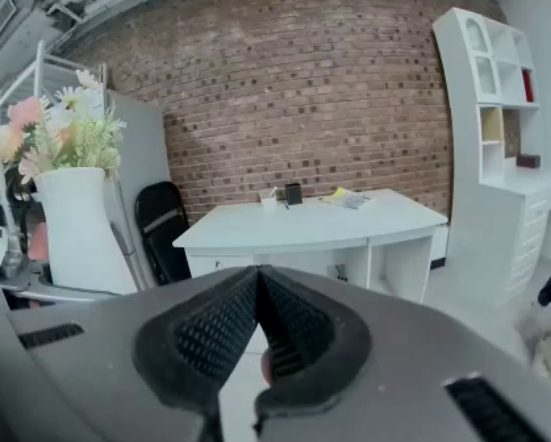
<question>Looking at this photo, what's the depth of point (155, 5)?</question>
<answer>approx. 32.3 inches</answer>
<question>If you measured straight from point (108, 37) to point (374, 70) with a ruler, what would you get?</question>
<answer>approx. 87.5 inches</answer>
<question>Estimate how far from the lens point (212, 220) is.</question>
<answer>approx. 43.6 inches</answer>
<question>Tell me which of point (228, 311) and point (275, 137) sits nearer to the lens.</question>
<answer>point (228, 311)</answer>
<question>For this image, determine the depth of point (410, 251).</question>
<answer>approx. 39.2 inches</answer>
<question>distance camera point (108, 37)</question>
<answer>approx. 35.5 inches</answer>
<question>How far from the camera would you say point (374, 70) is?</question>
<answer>approx. 39.3 inches</answer>
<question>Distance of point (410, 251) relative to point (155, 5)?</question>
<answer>approx. 98.3 inches</answer>
